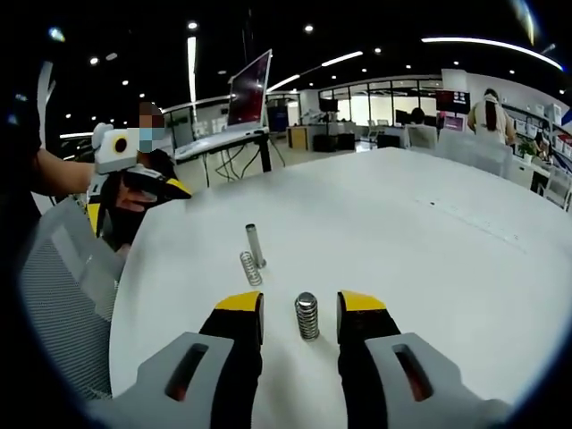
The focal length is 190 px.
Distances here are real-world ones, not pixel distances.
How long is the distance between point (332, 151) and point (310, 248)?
4.980 metres

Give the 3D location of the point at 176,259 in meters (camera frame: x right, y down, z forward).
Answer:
(-0.185, 0.078, 0.252)

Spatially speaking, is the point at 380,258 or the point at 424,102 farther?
the point at 424,102

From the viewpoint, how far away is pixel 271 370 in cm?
11.1

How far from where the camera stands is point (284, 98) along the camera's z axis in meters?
5.111

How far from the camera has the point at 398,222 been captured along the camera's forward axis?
0.285m

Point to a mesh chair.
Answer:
[63,295]

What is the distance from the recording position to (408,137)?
200.6 centimetres

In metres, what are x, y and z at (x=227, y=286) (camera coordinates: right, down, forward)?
(-0.078, 0.091, 0.203)

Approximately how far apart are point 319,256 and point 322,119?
5461mm

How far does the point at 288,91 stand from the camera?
5036 mm

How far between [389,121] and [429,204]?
18.546 feet

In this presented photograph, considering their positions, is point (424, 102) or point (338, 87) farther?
point (338, 87)

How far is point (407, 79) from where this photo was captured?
3.794 m

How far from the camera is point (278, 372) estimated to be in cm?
11.0

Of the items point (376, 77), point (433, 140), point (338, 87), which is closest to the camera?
point (433, 140)

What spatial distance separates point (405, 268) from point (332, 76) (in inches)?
247.50

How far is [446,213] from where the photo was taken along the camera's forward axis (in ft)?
0.935
